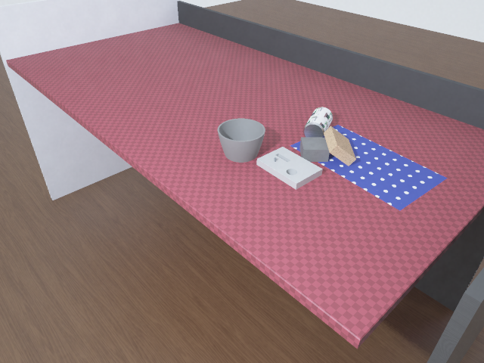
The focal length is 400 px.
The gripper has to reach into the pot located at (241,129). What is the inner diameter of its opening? ~0.13 meters
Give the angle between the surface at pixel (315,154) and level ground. ~90 deg
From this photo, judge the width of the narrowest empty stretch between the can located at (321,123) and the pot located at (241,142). ~0.15 meters
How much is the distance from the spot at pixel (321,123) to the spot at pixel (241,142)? ~0.28 meters
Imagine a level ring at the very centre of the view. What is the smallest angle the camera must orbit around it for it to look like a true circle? ~54 deg
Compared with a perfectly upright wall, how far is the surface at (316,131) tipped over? ~0 deg
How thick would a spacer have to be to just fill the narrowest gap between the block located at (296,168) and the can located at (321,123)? ~0.10 meters
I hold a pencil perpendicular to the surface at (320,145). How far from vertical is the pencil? ~0 deg
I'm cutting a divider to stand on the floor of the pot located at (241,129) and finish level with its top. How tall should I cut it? ~0.08 meters
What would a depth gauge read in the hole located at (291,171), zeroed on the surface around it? ~0.02 meters
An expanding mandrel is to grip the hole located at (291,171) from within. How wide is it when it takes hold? ~0.03 meters
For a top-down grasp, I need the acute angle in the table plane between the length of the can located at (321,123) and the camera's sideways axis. ~67 deg
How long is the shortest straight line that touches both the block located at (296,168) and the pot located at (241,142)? ~0.02 meters
